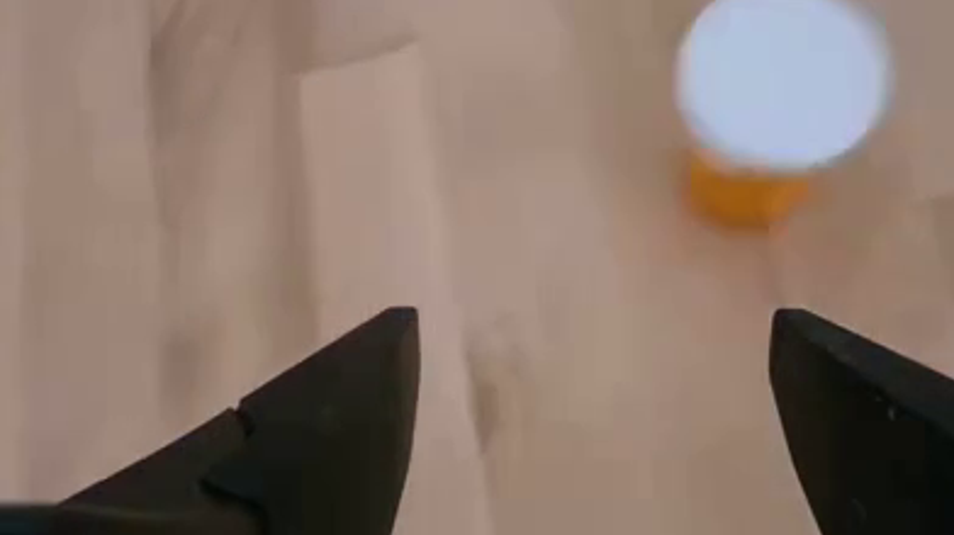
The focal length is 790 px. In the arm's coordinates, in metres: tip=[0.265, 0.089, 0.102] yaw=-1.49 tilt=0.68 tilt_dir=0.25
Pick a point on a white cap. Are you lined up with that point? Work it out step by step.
White cap: pixel (787, 62)
Where the gripper would land, going straight down: (626, 395)
Error right in the picture ~ 0.040 m
Error up in the picture ~ 0.067 m
Picture right, in the arm's axes = (cos(yaw), sin(yaw)) = (cos(-1.49), sin(-1.49)) = (0.081, -0.997)
Picture up, in the arm's axes = (-sin(yaw), cos(yaw)) = (0.997, 0.081)
Move = error right * picture right + error up * picture up = 0.040 * (0.081, -0.997) + 0.067 * (0.997, 0.081) = (0.070, -0.034) m
Target = tip + move = (0.265, 0.089) + (0.070, -0.034) = (0.335, 0.055) m
Length of the move = sqrt(0.070**2 + (-0.034)**2) = 0.078 m
Lined up (within 0.02 m)? 0.078 >= 0.02, so no
